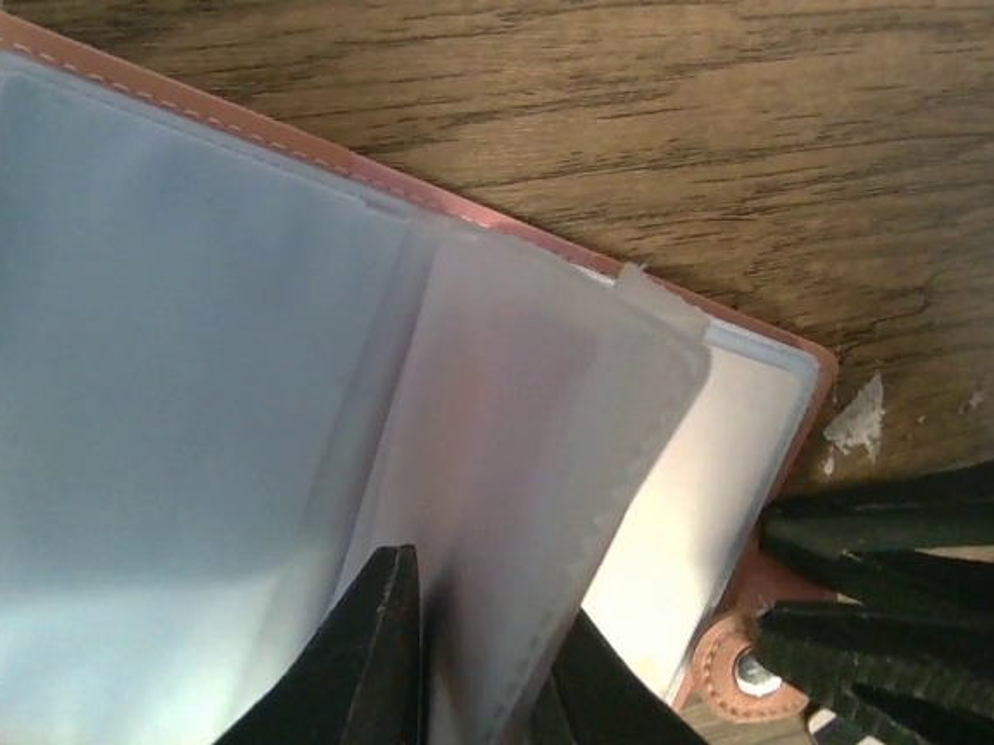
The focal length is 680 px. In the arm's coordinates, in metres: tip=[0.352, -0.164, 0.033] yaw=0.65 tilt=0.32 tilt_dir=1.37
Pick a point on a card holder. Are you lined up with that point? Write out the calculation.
Card holder: pixel (201, 366)
Spot straight below the gripper: (456, 583)
Error right in the image: about -0.032 m
Error up in the image: about 0.031 m
Image right, in the arm's axes = (cos(yaw), sin(yaw)) = (cos(0.65), sin(0.65)) = (0.796, 0.605)
Image up, in the arm's axes = (-sin(yaw), cos(yaw)) = (-0.605, 0.796)
Move = error right * image right + error up * image up = -0.032 * (0.796, 0.605) + 0.031 * (-0.605, 0.796) = (-0.044, 0.005) m
Target = tip + move = (0.352, -0.164) + (-0.044, 0.005) = (0.308, -0.159) m
Length of the move = sqrt((-0.044)^2 + 0.005^2) = 0.044 m
Lined up (within 0.02 m)? 0.044 >= 0.02, so no
